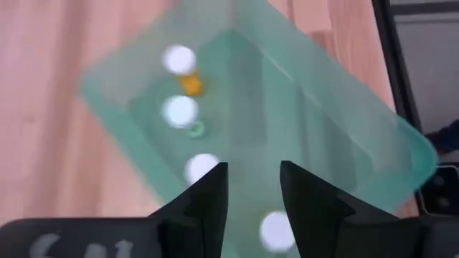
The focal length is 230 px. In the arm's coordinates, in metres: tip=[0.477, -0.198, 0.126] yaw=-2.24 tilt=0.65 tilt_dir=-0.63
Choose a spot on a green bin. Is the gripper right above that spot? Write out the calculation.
Green bin: pixel (337, 107)
Where the gripper would land: (246, 189)
Offset right in the image: about 0.096 m
Offset up in the image: about 0.081 m
Image right, in the arm's axes = (cos(yaw), sin(yaw)) = (cos(-2.24), sin(-2.24)) = (-0.620, -0.784)
Image up, in the arm's axes = (-sin(yaw), cos(yaw)) = (0.784, -0.620)
Move = offset right * image right + offset up * image up = 0.096 * (-0.620, -0.784) + 0.081 * (0.784, -0.620) = (0.004, -0.125) m
New position = tip + move = (0.477, -0.198) + (0.004, -0.125) = (0.481, -0.323) m
Distance to move = sqrt(0.004^2 + (-0.125)^2) = 0.125 m
Lined up (within 0.02 m)? 0.125 >= 0.02, so no
